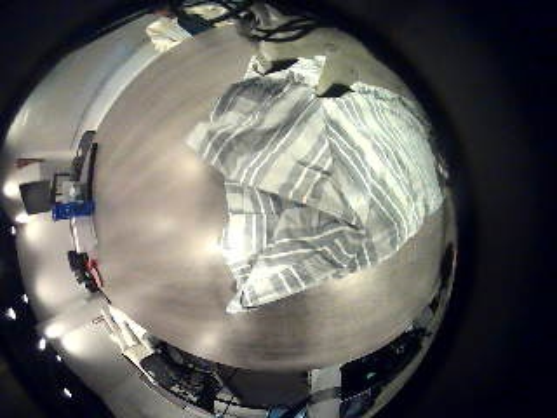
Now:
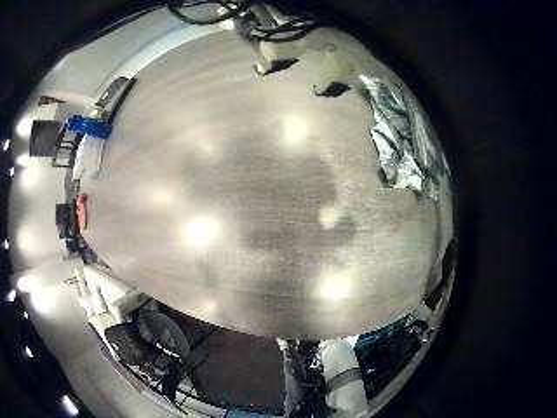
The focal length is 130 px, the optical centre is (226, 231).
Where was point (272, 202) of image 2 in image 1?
[217, 298]
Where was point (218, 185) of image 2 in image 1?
[179, 283]
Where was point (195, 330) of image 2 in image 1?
hidden
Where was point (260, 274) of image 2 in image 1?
[225, 338]
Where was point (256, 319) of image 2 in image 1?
[235, 360]
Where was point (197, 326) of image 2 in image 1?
hidden
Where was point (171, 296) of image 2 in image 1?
[179, 343]
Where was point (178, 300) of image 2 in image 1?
[184, 346]
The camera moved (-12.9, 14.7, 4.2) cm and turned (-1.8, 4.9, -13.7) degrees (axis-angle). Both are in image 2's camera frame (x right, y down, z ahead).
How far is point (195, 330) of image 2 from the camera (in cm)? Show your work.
Match in image 1: hidden, so can't triangulate
Depth: about 130.3 cm
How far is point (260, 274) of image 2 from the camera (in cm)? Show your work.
Match in image 1: (225, 338)
Lens distortion: too large to triangulate
Depth: about 19.6 cm
